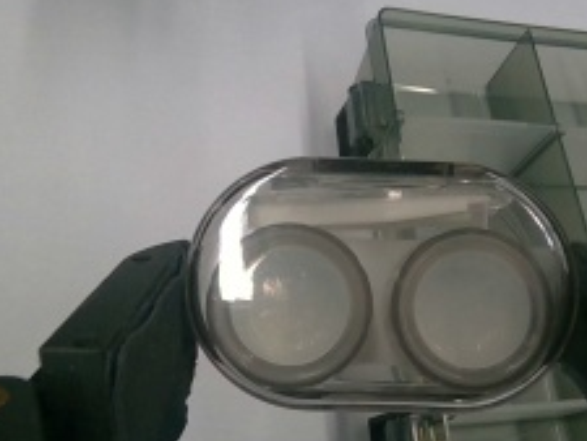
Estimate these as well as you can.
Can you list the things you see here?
I can see a clear oval case with two round compartments, a tinted transparent box with dividers, dark gripper fingers and a pale plain surface.
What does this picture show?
A dark gripper is holding a clear, rounded case with two circular parts inside, with a greenish see-through divided box behind it against a pale background.
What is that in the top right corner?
It's a greenish transparent plastic box with dividers inside.
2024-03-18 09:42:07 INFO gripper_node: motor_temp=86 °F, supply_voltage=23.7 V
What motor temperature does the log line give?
86 °F
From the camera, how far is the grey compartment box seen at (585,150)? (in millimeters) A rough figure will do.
214
